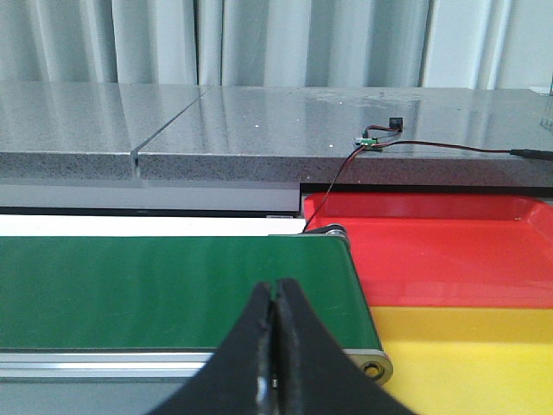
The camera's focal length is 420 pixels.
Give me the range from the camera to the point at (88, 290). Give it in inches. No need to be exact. 13 in, roughly.
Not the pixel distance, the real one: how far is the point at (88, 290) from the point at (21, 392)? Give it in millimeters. Around 77 mm, point to point.
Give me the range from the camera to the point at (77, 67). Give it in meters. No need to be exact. It's about 1.26 m away.
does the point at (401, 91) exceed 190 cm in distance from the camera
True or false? false
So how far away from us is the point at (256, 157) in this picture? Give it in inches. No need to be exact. Close to 22 in.
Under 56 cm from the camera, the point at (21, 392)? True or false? true
